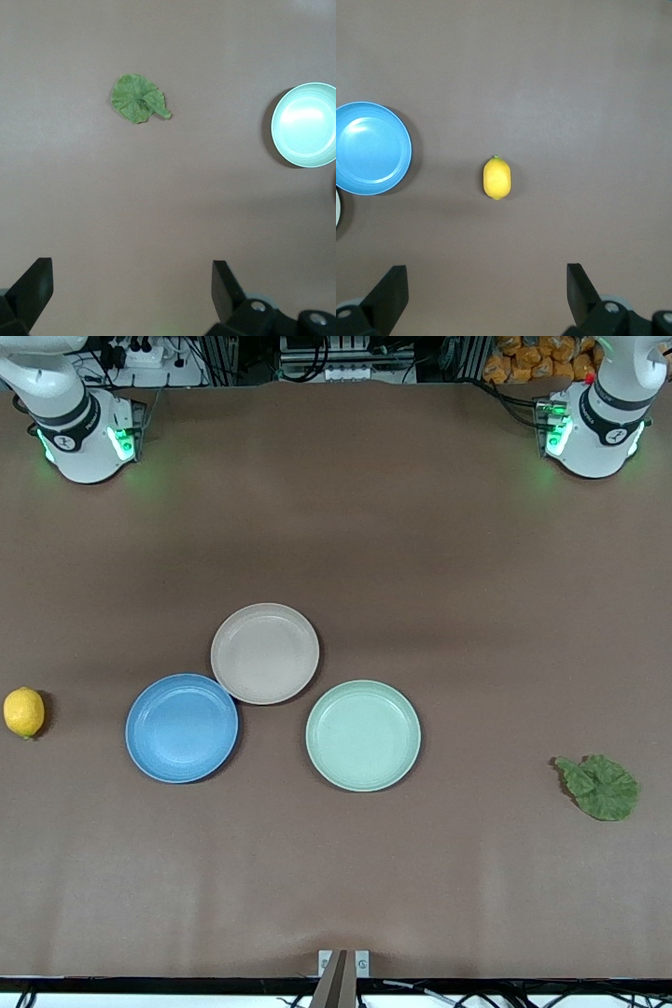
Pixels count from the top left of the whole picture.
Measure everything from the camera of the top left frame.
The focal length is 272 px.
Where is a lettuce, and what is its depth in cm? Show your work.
Location: (139, 98)
Edges: (111, 102), (163, 93)
Span in pixels = √((163 − 111)² + (102 − 93)²) = 53 px
Actual span ≈ 12.3 cm
Distance = focal length × actual span / span in pixels = 272 × 12.3 / 53 = 63.1 cm
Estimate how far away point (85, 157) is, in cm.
65.8
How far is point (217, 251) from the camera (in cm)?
68.8
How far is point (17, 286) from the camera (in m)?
0.118
